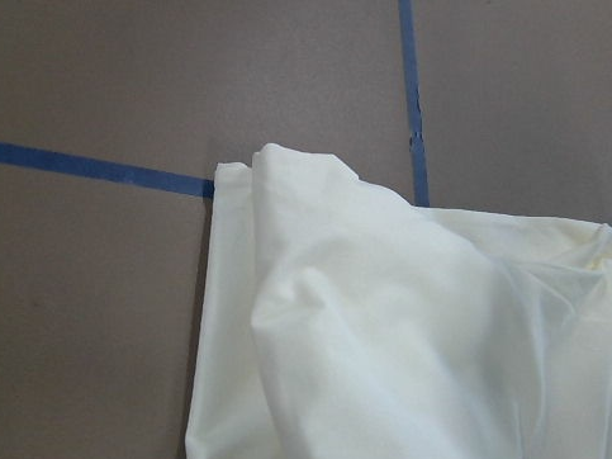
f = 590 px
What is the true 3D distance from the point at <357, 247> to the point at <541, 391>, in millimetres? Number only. 141
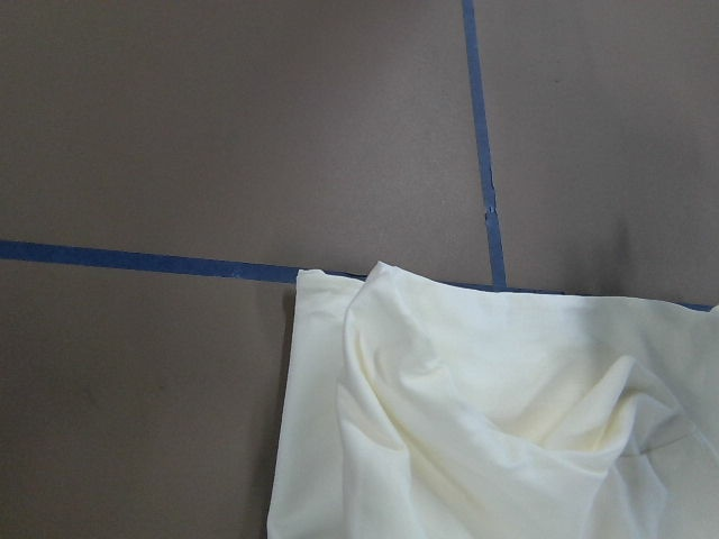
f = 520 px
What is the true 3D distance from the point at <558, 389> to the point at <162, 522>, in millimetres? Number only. 232
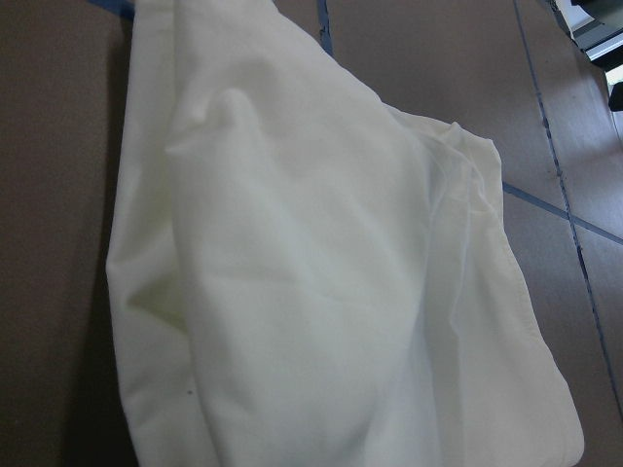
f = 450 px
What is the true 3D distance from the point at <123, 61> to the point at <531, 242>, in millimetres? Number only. 391
